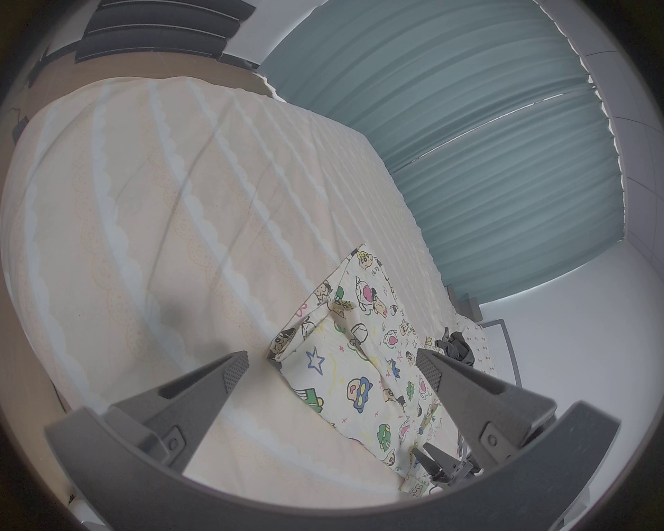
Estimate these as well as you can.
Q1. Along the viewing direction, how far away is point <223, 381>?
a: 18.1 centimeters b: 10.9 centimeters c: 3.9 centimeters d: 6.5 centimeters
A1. d

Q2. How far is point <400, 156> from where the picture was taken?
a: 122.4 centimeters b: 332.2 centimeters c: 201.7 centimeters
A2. a

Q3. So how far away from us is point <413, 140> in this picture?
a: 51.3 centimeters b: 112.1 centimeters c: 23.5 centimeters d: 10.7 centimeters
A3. b

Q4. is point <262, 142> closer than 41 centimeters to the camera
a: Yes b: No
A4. a

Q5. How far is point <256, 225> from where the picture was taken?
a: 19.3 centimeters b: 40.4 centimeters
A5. a

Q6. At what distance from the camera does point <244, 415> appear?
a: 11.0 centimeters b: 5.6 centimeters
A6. a

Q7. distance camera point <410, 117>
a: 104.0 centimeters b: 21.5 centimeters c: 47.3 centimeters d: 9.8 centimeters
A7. a

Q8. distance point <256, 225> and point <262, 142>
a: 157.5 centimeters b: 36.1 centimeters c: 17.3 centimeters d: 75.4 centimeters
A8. c

